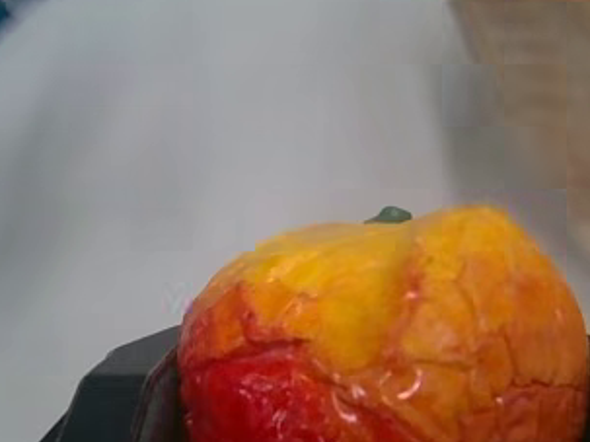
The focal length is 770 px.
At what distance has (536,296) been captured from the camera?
0.247 ft

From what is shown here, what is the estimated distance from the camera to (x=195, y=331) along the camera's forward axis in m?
0.078

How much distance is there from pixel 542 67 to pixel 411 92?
0.133 metres

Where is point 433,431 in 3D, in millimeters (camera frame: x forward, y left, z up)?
(64, -12, -18)

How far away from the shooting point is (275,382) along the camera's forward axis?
68mm

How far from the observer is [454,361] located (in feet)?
0.218

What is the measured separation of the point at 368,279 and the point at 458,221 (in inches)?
0.53

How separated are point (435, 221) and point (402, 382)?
2.3cm

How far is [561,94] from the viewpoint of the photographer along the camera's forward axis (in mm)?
164

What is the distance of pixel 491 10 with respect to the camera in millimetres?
161

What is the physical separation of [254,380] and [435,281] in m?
0.019

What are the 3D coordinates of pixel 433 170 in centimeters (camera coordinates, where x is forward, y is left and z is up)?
(26.2, -4.7, 1.7)

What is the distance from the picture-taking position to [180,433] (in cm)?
7.8

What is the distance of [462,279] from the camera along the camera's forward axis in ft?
0.239

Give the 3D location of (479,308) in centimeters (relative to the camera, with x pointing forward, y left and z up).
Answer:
(7.1, -1.7, -0.8)

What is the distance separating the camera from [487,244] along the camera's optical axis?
77mm

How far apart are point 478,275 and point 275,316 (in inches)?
0.78
